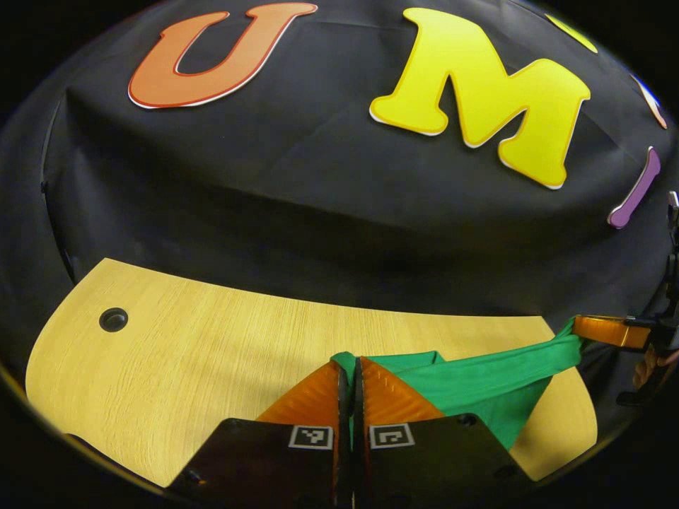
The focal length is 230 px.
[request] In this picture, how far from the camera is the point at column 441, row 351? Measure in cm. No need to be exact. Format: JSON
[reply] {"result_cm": 30}
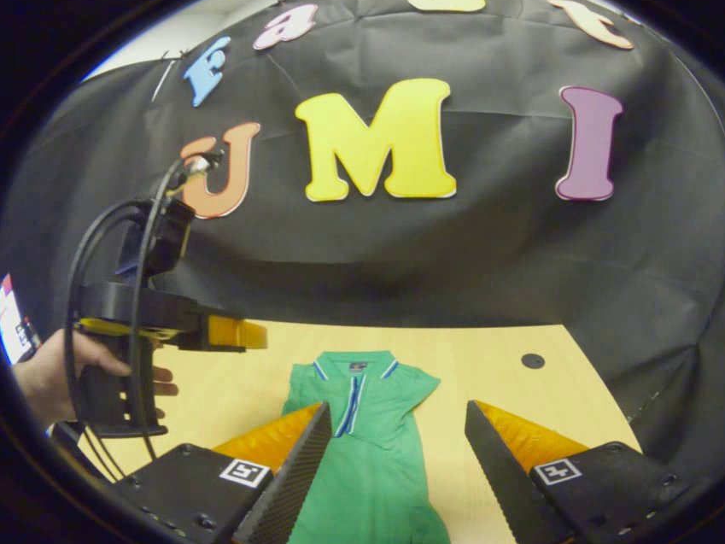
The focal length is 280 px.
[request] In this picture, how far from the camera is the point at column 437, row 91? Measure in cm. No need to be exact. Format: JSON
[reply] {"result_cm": 44}
